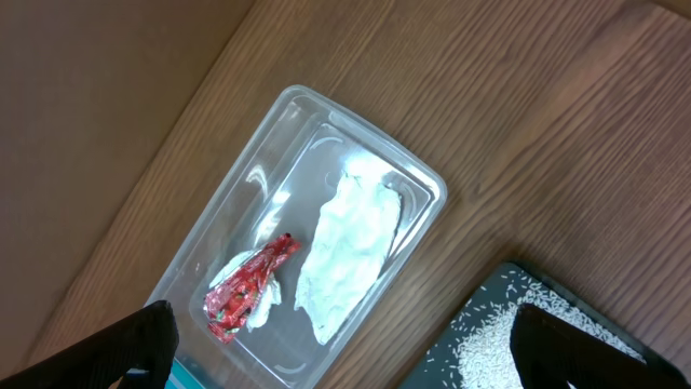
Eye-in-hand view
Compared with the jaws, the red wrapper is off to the left.
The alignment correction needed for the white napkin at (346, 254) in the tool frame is 0.2 centimeters right and 16.0 centimeters down.
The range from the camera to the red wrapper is 40.0 centimeters.
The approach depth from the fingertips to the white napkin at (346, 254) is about 26.5 centimeters.
